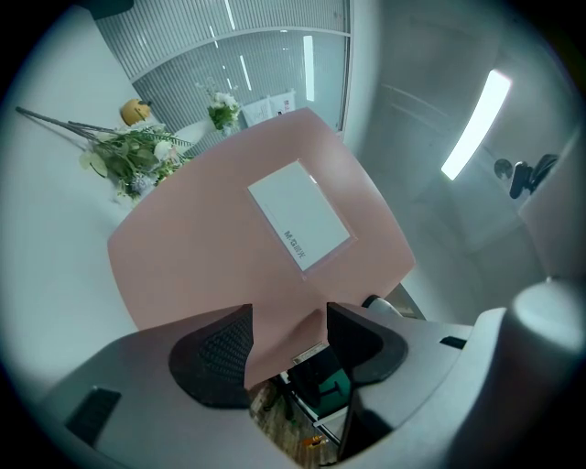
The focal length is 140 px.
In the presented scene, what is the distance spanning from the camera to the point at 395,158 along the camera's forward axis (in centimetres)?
174.1

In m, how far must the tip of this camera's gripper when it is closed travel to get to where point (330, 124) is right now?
1.867

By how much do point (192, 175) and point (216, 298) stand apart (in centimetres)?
10.0

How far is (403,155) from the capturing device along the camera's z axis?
5.211 feet

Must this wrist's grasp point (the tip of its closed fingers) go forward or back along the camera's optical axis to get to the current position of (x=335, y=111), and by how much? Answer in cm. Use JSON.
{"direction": "forward", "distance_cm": 107.1}

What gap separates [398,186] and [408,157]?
58.6 centimetres

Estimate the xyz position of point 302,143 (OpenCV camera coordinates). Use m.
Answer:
(0.010, -0.080, 0.105)

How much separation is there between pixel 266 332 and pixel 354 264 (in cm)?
8.6

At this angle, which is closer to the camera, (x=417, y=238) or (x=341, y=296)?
(x=341, y=296)

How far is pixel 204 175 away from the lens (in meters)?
0.096

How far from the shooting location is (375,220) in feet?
0.355

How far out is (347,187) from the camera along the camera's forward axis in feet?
0.350

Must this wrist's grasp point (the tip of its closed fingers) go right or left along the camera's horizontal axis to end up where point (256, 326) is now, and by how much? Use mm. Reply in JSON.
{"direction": "left", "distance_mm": 34}

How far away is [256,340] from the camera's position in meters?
0.091

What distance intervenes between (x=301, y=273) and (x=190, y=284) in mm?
85

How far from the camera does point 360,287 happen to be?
0.335 feet

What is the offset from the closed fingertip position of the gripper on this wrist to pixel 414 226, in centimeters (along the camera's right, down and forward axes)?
(209.7, -23.2, 179.6)

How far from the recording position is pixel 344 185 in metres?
0.106

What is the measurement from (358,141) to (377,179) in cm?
92.6

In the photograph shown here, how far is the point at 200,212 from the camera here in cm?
9.4

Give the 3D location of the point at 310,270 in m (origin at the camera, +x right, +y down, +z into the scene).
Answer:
(0.014, 0.025, 0.099)

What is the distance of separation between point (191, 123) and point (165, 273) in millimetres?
651

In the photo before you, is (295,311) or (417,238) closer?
(295,311)

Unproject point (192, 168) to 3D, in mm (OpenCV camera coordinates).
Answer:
(-83, -58, 95)
